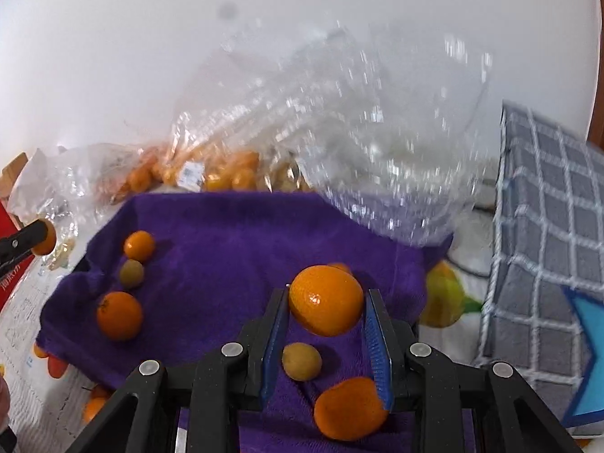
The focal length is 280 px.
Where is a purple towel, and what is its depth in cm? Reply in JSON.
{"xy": [224, 252], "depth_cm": 25.2}
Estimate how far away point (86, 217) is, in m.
0.30
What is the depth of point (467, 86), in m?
0.17
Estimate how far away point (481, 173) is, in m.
0.20
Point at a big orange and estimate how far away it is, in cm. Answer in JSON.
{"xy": [324, 294], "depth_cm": 10.9}
